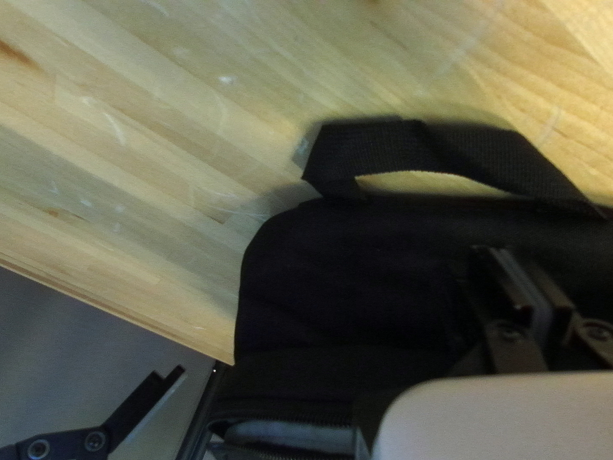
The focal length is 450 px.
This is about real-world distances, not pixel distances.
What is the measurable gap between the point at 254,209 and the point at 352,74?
0.125 meters

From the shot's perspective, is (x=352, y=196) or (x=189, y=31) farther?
(x=352, y=196)

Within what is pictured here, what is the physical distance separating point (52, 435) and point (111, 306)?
1.422 ft

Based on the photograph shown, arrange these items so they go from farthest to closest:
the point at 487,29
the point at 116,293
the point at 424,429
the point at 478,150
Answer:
the point at 116,293, the point at 478,150, the point at 487,29, the point at 424,429

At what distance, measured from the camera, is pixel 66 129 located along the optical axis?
26.5 centimetres

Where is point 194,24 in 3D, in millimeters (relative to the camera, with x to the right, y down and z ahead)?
(-42, -78, 173)

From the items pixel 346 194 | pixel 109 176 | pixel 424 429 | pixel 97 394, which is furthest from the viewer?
pixel 97 394

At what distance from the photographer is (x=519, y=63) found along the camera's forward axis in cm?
14.5

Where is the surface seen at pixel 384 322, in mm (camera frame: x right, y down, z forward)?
(38, 45, 214)

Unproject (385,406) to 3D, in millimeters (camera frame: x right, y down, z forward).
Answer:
(15, 33, 82)

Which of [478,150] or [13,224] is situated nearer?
[478,150]

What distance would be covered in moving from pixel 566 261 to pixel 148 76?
0.651 feet

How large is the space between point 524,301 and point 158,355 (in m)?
0.788

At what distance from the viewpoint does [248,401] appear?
198 millimetres

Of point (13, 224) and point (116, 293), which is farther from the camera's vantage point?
point (116, 293)

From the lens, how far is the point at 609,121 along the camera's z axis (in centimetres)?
15.2

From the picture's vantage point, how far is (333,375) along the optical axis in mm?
192

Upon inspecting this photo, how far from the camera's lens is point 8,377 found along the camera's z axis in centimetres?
69.2

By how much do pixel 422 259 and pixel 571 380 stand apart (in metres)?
0.130

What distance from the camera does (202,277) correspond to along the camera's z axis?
406 millimetres

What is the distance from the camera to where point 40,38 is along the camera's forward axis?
207 millimetres

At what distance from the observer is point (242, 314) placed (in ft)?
0.812

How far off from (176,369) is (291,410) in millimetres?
70
